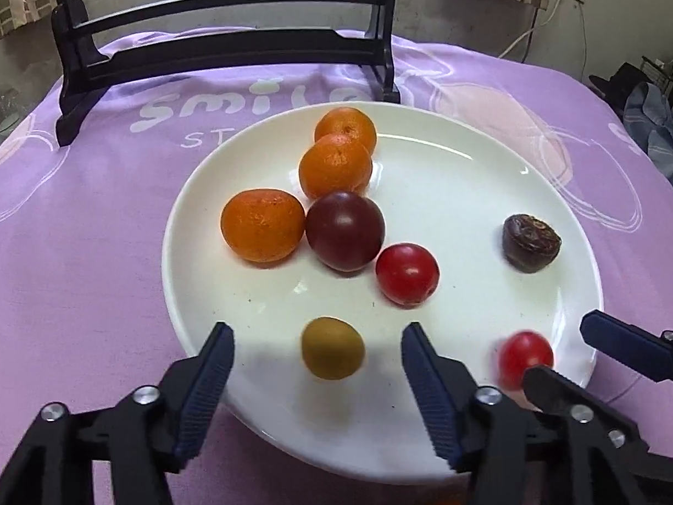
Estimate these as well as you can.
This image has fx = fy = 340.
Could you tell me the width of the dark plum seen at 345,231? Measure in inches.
1.6 inches
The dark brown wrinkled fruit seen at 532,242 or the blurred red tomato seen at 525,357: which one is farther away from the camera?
the dark brown wrinkled fruit
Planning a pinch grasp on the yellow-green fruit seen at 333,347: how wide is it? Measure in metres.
0.028 metres
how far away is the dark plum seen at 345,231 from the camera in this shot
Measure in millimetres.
161 millimetres
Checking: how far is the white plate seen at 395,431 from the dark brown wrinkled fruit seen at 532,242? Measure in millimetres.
134 millimetres
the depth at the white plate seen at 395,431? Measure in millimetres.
129 millimetres
